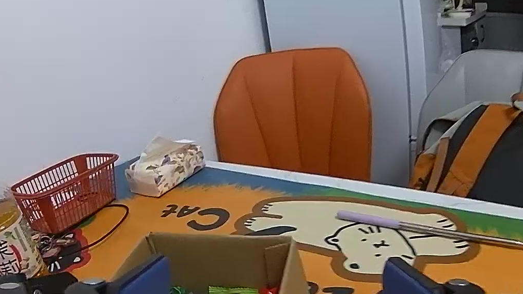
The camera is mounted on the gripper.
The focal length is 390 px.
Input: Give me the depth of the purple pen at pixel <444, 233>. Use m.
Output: 0.454 meters
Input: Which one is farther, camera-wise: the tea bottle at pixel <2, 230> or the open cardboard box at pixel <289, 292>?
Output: the tea bottle
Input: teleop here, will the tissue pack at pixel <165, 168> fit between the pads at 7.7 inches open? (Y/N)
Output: Y
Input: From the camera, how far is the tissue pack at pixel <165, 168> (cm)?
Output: 68.9 centimeters
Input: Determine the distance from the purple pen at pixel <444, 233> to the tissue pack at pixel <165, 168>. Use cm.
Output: 48.4 centimeters
